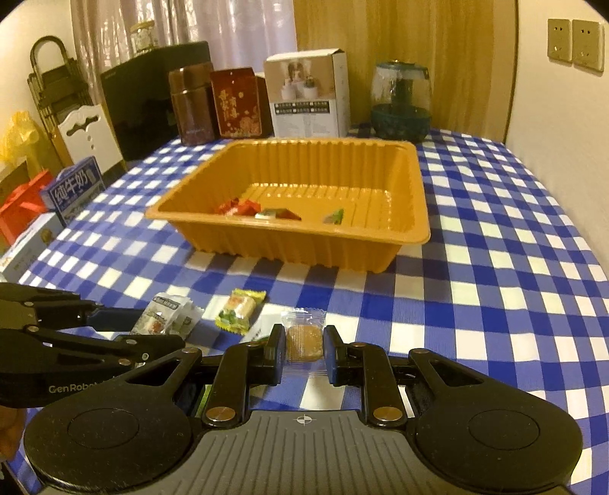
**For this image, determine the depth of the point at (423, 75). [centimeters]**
It's 41.0cm away.

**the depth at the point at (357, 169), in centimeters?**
Roughly 37.1cm from the viewpoint.

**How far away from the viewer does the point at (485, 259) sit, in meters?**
0.264m, roughly.

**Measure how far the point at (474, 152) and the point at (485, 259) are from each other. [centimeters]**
Approximately 34.9cm.

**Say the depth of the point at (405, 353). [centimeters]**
Around 20.1cm.

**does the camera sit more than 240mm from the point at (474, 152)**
Yes.

